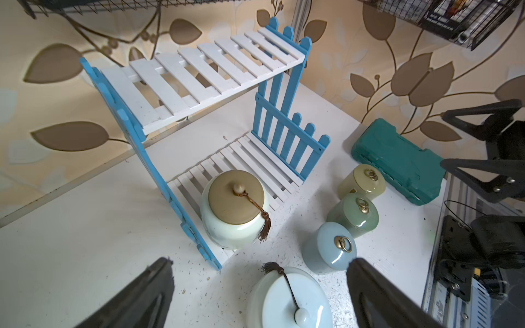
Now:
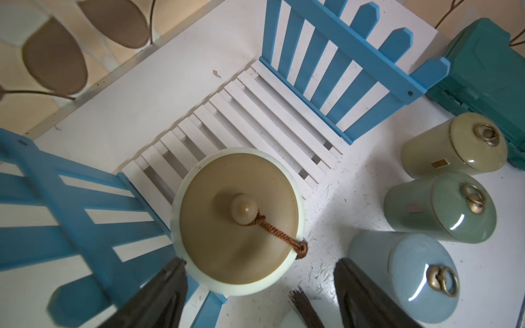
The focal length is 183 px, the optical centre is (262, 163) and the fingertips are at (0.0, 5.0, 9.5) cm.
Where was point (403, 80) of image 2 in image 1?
[316, 143]
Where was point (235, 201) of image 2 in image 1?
[235, 183]
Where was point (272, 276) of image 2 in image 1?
[250, 223]
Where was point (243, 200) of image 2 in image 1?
[239, 183]
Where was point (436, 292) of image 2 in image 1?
[340, 250]
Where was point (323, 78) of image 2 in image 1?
[284, 143]
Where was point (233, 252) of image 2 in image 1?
[232, 207]
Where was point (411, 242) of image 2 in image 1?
[327, 225]
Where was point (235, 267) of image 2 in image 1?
[233, 214]
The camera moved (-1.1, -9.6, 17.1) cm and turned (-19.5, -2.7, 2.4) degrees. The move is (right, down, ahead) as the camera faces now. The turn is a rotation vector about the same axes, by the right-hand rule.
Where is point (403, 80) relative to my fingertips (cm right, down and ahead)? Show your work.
Same point in image 1: (316, 143)
Lens distortion: small
Corrected for the turn = (316, 143) rotated by (19.5, 2.7, -2.4) degrees = (330, 71)
Parallax in x = 330 - 403 = -73 px
Pixels from centre = 330 - 262 = 68 px
Depth = (focal length × move right - pixels from centre × move ahead) / parallax = (183 × (-1.1) - 68 × 17.1) / (-73) = (-201.3 - 1162.8) / (-73) = -1364.1 / (-73) = 18.7 cm
Right of the camera ≈ 14.5 cm
Down from the camera ≈ -7.9 cm
Offset = (right, down, depth) - fingertips = (14.5, -7.9, 18.7) - (0.0, 5.0, 9.5) = (14.5, -12.9, 9.2) cm
Between the fingers? no
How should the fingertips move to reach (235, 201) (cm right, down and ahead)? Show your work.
Same point in image 1: (235, 183)
Lens distortion: small
Corrected for the turn = (235, 183) rotated by (19.5, 2.7, -2.4) degrees = (243, 121)
Parallax in y = 121 - 201 = -80 px
Pixels from centre = 121 - 163 = -42 px
Depth = (focal length × move down - pixels from centre × move ahead) / parallax = (183 × (-9.6) - (-42) × 17.1) / (-80) = (-1756.8 - (-718.2)) / (-80) = -1038.6 / (-80) = 13.0 cm
Right of the camera ≈ -1.9 cm
Down from the camera ≈ 2.5 cm
Offset = (right, down, depth) - fingertips = (-1.9, 2.5, 13.0) - (0.0, 5.0, 9.5) = (-1.9, -2.5, 3.5) cm
Between the fingers? no
